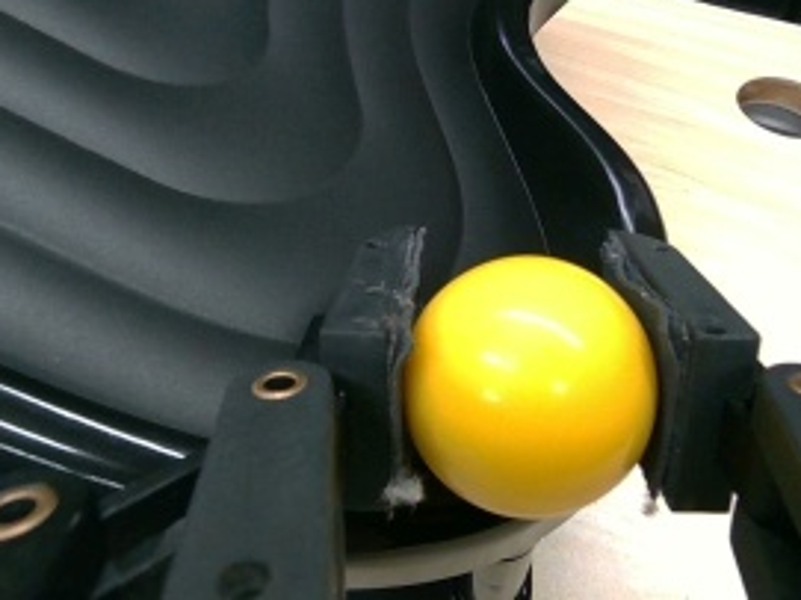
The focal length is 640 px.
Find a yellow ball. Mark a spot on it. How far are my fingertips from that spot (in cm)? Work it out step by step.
Where the fingertips would meet: pixel (505, 282), depth ≈ 11.2 cm
Yellow ball: pixel (530, 367), depth ≈ 7.6 cm
Forward = object depth - fingertip depth = 7.6 - 11.2 = -3.6 cm
Right of the fingertips ≈ 0.0 cm
Down from the fingertips ≈ 0.8 cm
Straight-line distance = √(forward² + right² + down²) = √((-3.6)² + 0.0² + 0.8²) = 3.7 cm
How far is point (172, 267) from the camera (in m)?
0.099
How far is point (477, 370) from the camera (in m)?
0.077
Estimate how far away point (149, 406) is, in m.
0.086
